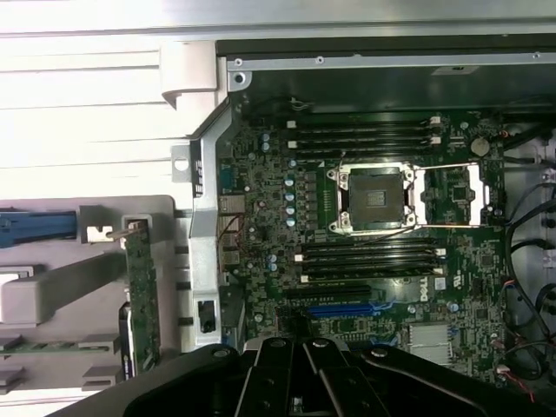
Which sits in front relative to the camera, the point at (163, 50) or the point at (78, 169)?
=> The point at (163, 50).
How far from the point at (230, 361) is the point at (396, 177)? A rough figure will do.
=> Approx. 307 mm.
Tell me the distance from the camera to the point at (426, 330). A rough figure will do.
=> Approx. 363 mm.
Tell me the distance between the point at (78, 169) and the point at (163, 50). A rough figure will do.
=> Approx. 229 mm.
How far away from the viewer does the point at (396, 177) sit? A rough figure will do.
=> Approx. 359 mm.
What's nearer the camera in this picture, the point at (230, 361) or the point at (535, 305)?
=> The point at (230, 361).
